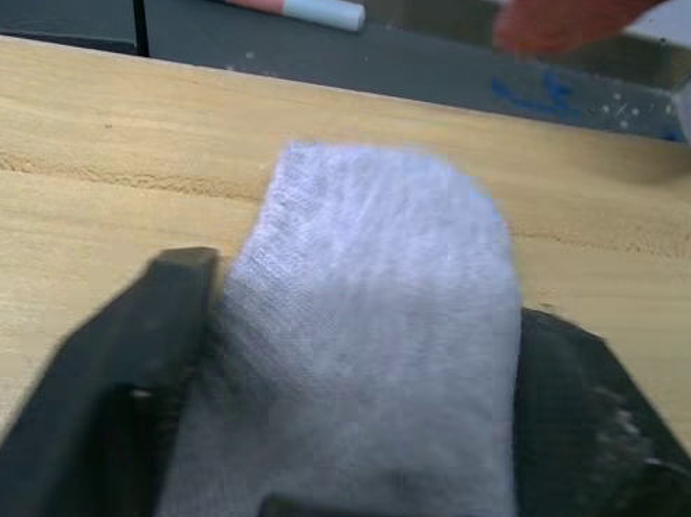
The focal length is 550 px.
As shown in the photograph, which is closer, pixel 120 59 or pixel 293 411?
pixel 293 411

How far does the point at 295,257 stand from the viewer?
9.9 centimetres

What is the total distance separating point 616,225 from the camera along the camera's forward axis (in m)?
0.135

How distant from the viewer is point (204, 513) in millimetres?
79

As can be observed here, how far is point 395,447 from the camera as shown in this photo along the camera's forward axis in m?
0.082

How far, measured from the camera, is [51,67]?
122 mm

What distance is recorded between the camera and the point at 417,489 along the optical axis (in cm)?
8.0

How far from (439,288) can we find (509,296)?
0.012 m

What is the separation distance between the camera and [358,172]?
111 mm

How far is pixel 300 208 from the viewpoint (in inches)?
4.16

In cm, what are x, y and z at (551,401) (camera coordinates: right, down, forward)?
(2.9, 2.0, 8.0)

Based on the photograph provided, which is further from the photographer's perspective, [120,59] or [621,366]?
[120,59]

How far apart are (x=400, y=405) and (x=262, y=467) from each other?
2.3cm

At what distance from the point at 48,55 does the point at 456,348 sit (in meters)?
0.111

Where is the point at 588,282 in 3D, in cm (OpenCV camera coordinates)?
(5.4, 0.6, 12.7)

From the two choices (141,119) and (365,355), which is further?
(141,119)

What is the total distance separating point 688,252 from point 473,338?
0.254ft

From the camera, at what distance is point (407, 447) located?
8.2 centimetres

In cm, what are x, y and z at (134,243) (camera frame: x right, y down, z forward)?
(-4.2, -0.3, 10.8)

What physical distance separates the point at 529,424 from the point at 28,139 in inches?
4.41

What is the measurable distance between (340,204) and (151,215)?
0.128ft
